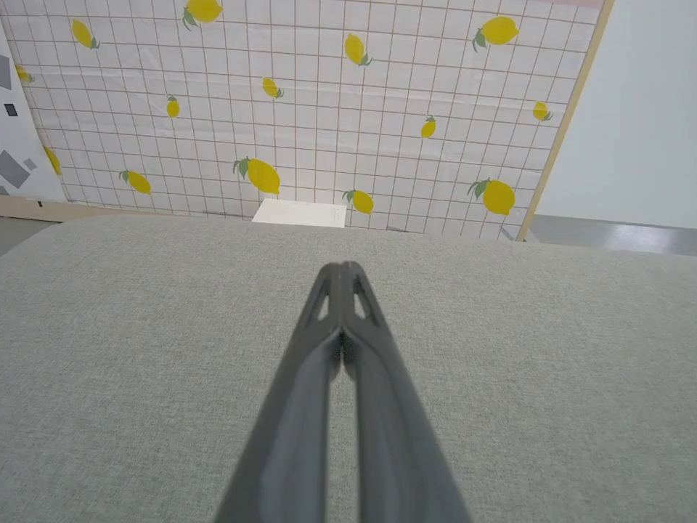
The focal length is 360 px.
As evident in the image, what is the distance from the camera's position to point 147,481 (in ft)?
0.576

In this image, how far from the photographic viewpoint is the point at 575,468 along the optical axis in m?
0.200

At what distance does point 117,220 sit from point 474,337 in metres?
0.411

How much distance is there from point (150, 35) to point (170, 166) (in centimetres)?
30.3

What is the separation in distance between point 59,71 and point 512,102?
40.94 inches

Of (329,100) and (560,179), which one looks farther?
(560,179)

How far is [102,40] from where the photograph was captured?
28.57 inches

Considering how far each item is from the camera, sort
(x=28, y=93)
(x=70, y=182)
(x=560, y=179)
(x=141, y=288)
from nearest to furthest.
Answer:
(x=141, y=288) → (x=28, y=93) → (x=70, y=182) → (x=560, y=179)

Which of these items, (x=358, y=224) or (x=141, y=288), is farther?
(x=358, y=224)

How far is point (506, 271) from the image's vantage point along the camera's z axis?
36.2cm

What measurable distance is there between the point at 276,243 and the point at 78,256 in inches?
7.73

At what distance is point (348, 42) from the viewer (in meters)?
0.728

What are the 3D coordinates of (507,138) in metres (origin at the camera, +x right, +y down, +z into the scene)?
(0.365, -0.284, 0.831)

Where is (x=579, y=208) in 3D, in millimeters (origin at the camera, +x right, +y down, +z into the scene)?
(712, -167, 1132)

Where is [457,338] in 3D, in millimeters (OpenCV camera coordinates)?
(80, 57, 274)

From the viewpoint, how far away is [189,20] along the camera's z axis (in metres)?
0.705

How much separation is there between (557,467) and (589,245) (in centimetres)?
120.5

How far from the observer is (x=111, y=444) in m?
0.189

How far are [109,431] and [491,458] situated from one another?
8.36 inches

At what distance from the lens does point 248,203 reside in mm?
955

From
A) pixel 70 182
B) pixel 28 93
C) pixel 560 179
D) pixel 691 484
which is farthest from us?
pixel 560 179

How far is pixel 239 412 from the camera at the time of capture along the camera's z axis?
210 millimetres
